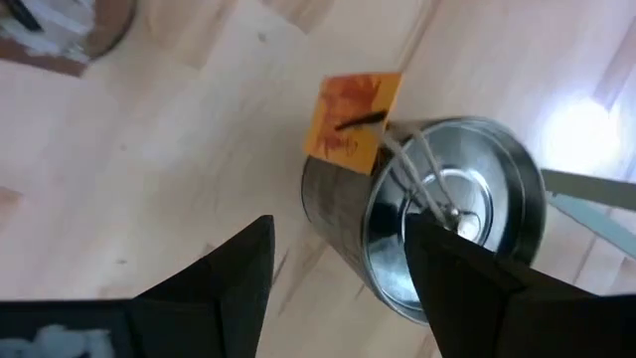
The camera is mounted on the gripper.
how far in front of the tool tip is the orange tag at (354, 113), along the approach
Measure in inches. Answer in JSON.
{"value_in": 1.0}
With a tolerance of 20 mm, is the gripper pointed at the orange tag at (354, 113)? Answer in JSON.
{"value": false}
